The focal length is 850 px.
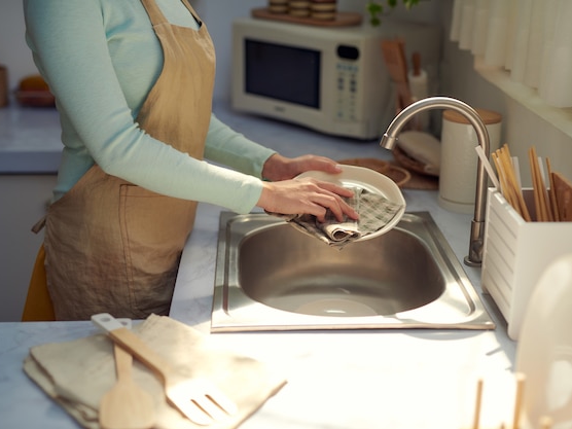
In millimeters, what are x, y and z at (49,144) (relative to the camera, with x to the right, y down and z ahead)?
(-608, -180, 2192)

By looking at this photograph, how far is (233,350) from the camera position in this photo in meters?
1.10

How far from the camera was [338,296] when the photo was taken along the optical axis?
1.65 meters

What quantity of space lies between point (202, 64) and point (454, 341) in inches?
24.2

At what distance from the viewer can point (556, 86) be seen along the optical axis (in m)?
1.28

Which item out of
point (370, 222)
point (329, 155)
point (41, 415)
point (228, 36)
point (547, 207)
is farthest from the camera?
point (228, 36)

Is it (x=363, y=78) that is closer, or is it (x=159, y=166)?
(x=159, y=166)

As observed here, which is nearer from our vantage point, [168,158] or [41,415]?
[41,415]

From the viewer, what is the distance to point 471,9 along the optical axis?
1796 millimetres

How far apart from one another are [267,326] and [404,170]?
81 centimetres

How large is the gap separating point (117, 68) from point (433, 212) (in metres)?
0.72

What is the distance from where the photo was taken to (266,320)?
1208 mm

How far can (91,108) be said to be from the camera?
120 cm

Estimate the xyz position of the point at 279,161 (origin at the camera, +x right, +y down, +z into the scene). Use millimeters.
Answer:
(-12, -100, 1578)

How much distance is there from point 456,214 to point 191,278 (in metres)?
0.60

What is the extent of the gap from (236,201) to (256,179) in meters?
0.05

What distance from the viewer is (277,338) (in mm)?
1161

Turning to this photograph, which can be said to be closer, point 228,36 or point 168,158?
point 168,158

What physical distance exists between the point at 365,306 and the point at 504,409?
2.27 ft

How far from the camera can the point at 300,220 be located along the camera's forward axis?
4.57 feet

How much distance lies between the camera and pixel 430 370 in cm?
107

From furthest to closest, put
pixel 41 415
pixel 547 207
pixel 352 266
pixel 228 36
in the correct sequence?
pixel 228 36, pixel 352 266, pixel 547 207, pixel 41 415

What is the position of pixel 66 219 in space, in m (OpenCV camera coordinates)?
(-0.37, 0.01, 1.45)
